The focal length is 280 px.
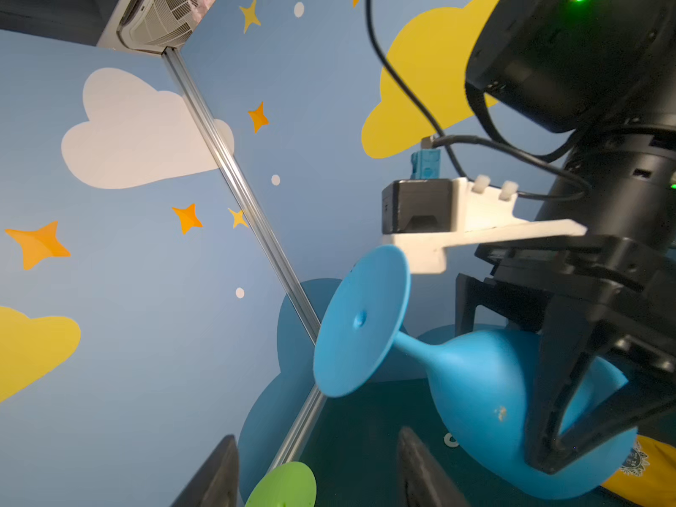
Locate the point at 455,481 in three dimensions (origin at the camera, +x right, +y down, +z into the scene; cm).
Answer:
(20.2, 36.6, 47.6)

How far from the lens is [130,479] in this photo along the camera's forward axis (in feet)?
1.237

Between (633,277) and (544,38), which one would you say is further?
(544,38)

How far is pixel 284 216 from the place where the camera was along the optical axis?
74.9 centimetres

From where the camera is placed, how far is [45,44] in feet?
1.533

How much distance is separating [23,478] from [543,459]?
0.526 metres

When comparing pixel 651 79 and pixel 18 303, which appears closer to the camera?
pixel 651 79

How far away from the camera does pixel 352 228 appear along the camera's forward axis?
2.292 feet

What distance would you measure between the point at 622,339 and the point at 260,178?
2.367 ft

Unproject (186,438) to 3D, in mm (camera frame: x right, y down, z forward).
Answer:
(-268, 305, 459)

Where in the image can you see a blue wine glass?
(482, 385)

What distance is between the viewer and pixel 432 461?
7.3 centimetres

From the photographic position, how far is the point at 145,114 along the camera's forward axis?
1.910 feet

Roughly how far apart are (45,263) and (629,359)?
0.587 meters

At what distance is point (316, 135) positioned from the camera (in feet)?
2.132

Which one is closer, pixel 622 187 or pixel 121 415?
pixel 622 187

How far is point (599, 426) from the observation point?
0.376 ft

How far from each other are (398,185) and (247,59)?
660 mm
